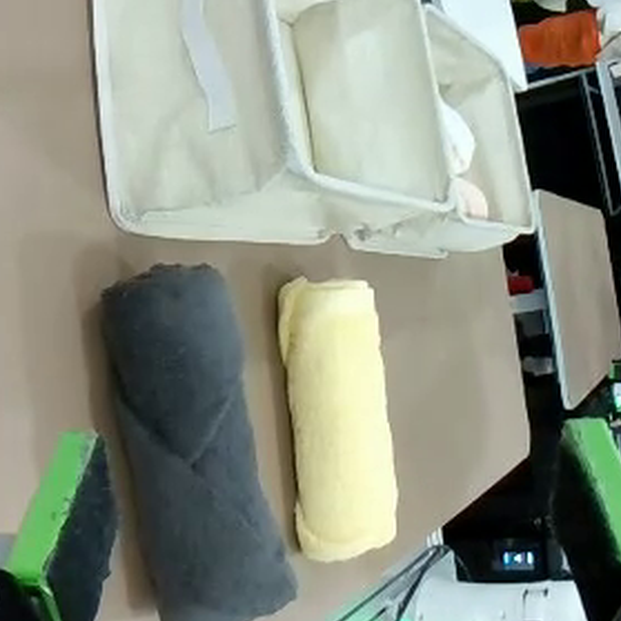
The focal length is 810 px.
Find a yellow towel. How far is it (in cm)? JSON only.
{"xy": [348, 493], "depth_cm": 57.1}
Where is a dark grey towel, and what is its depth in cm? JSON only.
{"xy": [214, 548], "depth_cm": 40.8}
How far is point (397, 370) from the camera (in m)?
0.806
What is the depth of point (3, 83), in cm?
42.3
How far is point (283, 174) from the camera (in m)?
0.437
